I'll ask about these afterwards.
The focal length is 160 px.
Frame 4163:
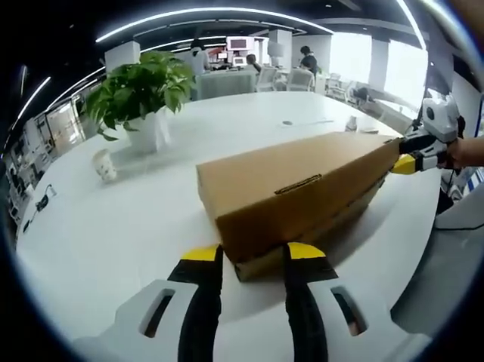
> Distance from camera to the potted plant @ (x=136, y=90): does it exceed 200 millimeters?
Yes.
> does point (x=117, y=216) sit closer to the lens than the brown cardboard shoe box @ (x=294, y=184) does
No.
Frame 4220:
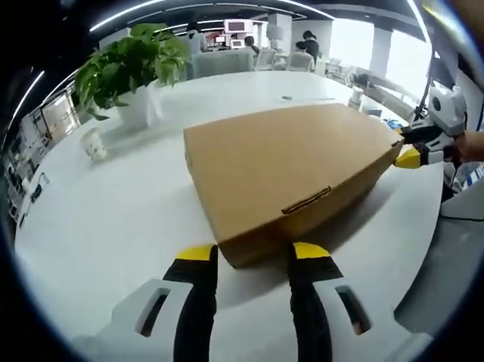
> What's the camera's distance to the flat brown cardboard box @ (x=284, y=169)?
120 millimeters.
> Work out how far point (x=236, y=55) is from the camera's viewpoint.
881 millimeters.
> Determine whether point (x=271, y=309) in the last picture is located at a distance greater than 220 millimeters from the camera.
No.
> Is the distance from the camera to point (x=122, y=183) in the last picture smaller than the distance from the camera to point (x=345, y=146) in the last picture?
No.
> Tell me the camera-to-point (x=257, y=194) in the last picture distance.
104 millimeters.
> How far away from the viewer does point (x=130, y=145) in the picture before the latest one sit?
491 millimeters.
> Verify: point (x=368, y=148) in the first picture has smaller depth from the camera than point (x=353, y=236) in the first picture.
Yes.
